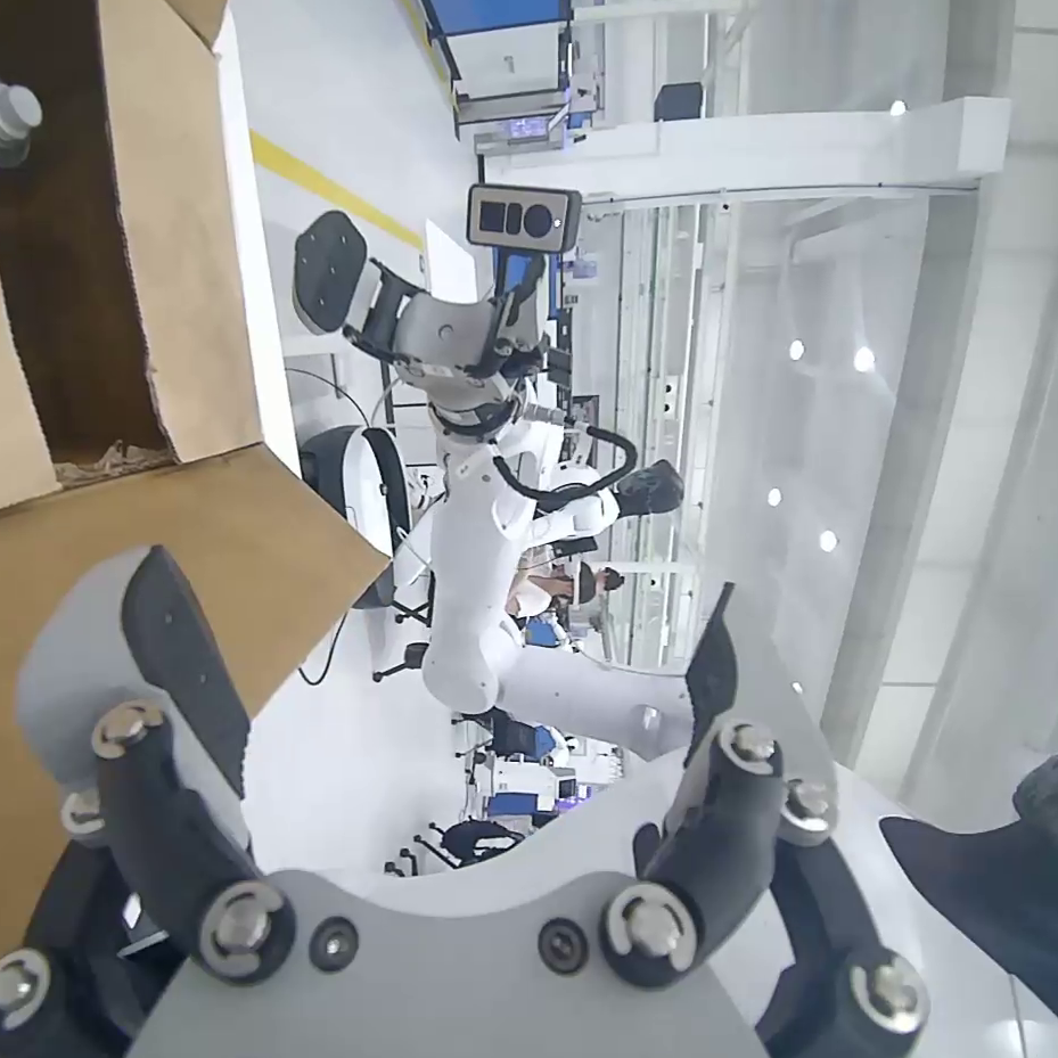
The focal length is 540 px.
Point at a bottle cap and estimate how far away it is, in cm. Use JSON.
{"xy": [0, 108], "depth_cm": 22.1}
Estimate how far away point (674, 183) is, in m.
4.905
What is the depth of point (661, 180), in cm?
493.9
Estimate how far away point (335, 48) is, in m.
2.434
